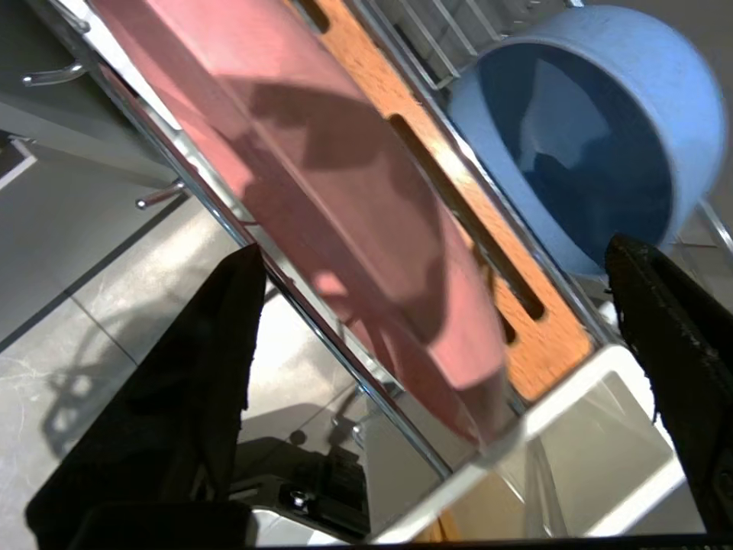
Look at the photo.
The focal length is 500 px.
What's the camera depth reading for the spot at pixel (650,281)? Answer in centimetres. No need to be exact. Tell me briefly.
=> The spot at pixel (650,281) sits about 9cm away.
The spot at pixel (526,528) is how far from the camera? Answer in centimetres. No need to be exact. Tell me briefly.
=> It's roughly 26cm from the lens.
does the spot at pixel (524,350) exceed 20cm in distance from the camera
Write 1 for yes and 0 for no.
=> 1
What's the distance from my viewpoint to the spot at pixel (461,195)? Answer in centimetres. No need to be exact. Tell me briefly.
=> 25cm from the camera.
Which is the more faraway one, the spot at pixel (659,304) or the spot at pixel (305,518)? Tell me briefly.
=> The spot at pixel (305,518) is deeper.
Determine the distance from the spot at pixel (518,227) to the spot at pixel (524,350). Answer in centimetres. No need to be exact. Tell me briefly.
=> Roughly 6cm in a straight line.
